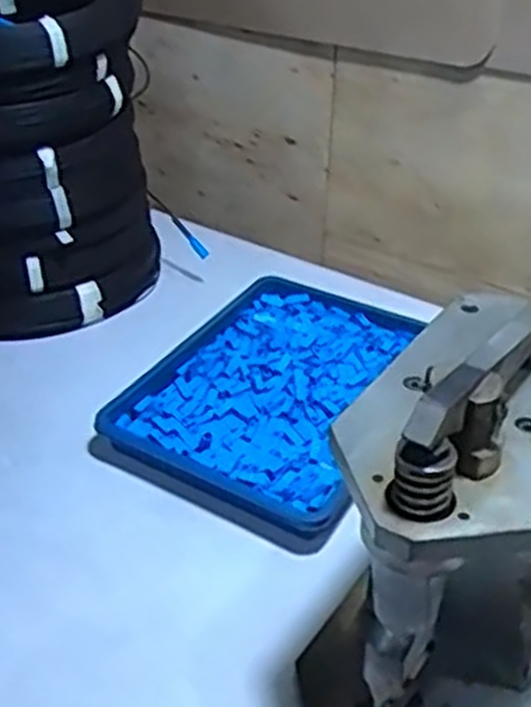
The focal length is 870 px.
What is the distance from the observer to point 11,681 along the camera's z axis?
595mm

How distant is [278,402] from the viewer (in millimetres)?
842

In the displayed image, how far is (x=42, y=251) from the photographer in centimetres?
89.3

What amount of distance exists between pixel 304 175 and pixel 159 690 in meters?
0.776

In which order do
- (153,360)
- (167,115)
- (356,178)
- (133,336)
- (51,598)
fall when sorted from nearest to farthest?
(51,598) < (153,360) < (133,336) < (356,178) < (167,115)

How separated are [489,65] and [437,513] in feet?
2.161

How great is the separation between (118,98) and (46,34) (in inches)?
5.79

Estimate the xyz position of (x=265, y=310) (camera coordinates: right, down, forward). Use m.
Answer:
(0.000, -0.048, 0.944)

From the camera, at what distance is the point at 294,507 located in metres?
0.728

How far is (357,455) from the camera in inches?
18.56

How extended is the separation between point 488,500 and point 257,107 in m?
0.813

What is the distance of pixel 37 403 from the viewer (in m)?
0.855

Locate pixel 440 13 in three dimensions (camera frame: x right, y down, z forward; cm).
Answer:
(19.2, -37.3, 94.1)

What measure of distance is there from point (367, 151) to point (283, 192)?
17.5cm

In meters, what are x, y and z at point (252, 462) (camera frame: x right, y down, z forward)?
(-0.011, 0.096, 0.774)

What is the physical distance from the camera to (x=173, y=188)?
4.182 ft

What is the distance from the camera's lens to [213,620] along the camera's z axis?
645 mm

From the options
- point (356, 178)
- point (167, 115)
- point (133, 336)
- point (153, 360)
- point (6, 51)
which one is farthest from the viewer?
point (167, 115)

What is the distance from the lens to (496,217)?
1.033 m

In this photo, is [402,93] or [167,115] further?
[167,115]

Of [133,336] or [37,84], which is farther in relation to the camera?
[133,336]

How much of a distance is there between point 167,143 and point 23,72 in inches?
18.73
